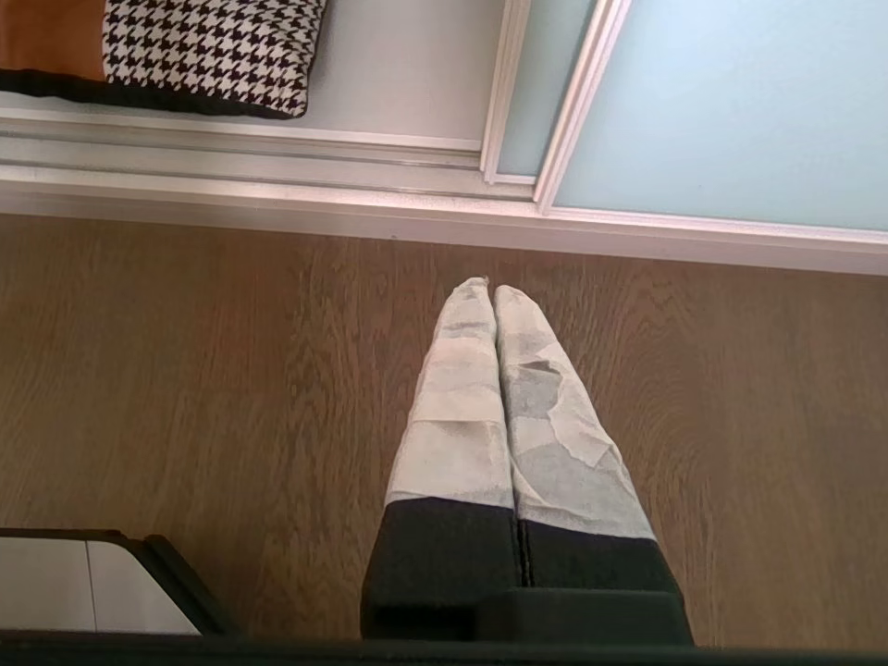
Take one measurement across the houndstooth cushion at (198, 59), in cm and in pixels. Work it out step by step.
Physical size ≈ 24.1 cm
Edge pixels: (103, 59), (313, 59)
Size in pixels = 313 - 103 = 210 px
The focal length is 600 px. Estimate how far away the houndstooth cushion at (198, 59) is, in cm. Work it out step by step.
Distance = focal length * physical size / size in pixels = 600 * 24.1 / 210 = 68.9 cm
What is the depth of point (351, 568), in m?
0.68
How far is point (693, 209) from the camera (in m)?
0.74
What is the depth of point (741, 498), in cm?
73.8
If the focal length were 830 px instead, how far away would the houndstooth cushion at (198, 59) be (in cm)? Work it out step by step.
Distance = focal length * physical size / size in pixels = 830 * 24.1 / 210 = 95.3 cm
